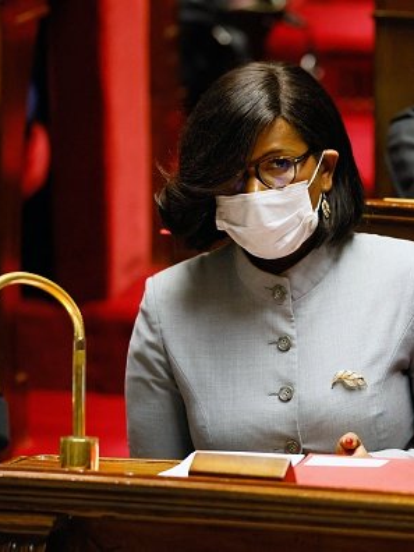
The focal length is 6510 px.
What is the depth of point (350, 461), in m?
8.924
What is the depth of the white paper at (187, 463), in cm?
893.4
